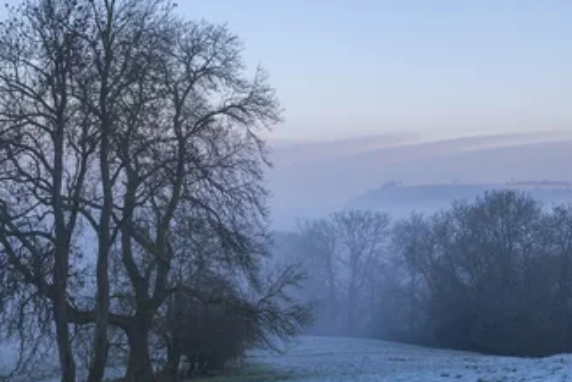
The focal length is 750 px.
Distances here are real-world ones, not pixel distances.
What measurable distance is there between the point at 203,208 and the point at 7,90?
24.5 ft

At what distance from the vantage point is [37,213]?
79.6 feet

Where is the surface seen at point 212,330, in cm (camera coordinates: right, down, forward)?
(-304, 575, 3132)

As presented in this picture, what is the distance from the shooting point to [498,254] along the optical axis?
2381 inches

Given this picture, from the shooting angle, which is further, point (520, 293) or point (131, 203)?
point (520, 293)

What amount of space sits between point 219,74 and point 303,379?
36.6 feet

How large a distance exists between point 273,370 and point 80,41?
15934 mm

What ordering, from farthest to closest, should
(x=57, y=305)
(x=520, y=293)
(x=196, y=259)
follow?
(x=520, y=293) → (x=196, y=259) → (x=57, y=305)

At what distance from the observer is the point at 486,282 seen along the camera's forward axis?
59.2 m

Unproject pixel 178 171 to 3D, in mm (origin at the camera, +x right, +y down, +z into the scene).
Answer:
(-3691, -672, 26128)

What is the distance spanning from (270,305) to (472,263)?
119 ft

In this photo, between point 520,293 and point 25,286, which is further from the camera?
point 520,293

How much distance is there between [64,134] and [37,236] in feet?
11.0

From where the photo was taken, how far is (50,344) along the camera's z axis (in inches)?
1009

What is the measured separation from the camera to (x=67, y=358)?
2366 centimetres

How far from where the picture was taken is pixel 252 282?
2735 centimetres

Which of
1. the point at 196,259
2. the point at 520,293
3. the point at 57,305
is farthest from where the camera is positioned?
the point at 520,293

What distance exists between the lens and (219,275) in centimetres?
3151

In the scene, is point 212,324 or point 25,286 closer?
point 25,286

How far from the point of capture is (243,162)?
1068 inches

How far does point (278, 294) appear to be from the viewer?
1203 inches

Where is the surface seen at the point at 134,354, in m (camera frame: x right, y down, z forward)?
(-5.70, 6.19, 28.83)

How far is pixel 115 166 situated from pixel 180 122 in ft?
8.81
